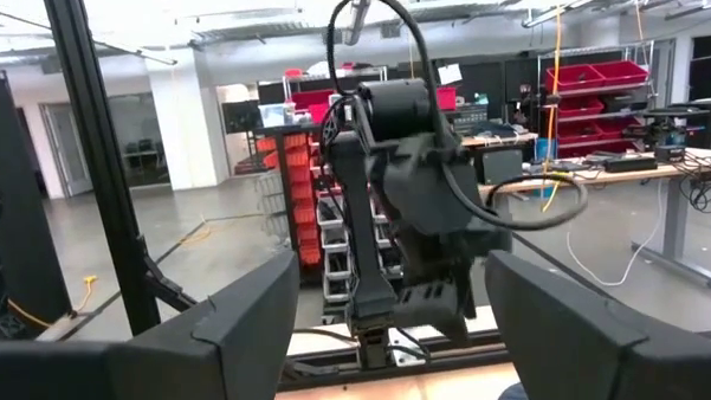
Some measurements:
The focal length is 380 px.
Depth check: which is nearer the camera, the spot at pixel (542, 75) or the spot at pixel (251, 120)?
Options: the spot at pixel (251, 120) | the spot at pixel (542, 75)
the spot at pixel (542, 75)
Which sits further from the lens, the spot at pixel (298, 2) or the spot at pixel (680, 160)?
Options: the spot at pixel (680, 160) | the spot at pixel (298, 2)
the spot at pixel (298, 2)
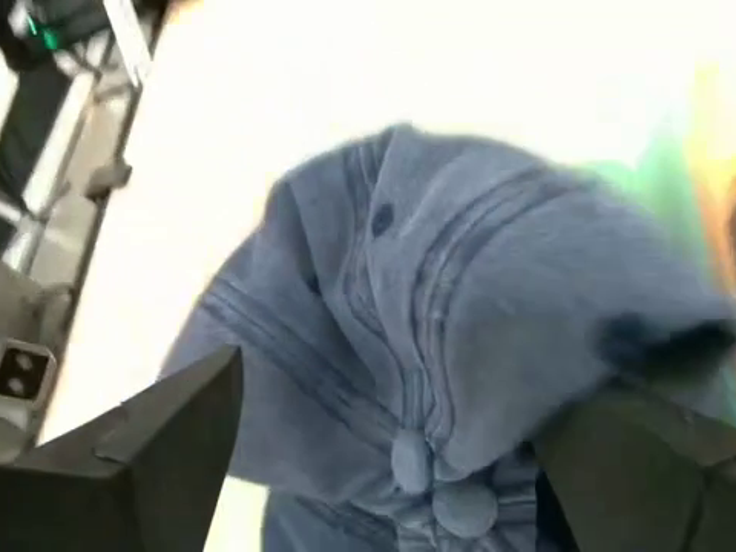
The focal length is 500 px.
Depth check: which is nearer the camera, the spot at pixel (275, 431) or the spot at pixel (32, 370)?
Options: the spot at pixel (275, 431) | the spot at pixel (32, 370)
the spot at pixel (275, 431)
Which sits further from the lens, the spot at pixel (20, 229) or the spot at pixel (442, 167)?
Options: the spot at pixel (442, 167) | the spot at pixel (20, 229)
the spot at pixel (20, 229)
